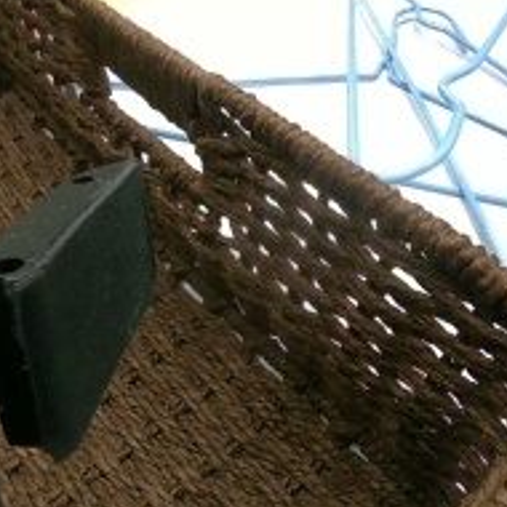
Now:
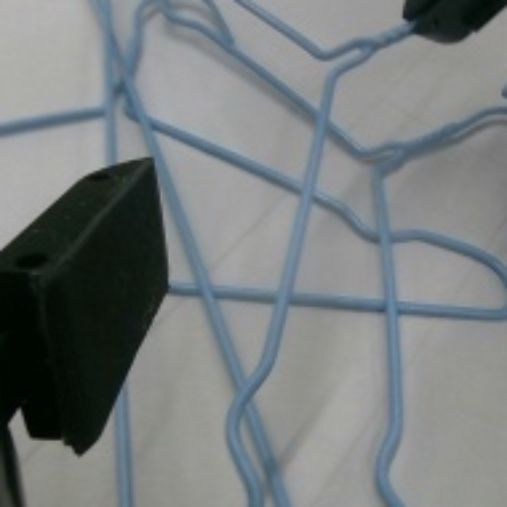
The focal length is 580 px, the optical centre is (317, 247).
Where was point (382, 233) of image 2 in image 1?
out of view
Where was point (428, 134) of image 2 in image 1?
out of view
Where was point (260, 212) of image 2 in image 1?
[499, 152]
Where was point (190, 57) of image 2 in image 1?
[437, 51]
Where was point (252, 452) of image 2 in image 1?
hidden
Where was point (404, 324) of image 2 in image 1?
out of view
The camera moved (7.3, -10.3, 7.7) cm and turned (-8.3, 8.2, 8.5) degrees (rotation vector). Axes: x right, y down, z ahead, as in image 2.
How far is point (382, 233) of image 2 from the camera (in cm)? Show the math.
Same point in image 1: out of view, so can't triangulate
Depth by eye ≈ 26.2 cm
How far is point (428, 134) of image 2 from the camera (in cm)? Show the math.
Same point in image 1: out of view, so can't triangulate
Depth by eye ≈ 30.5 cm
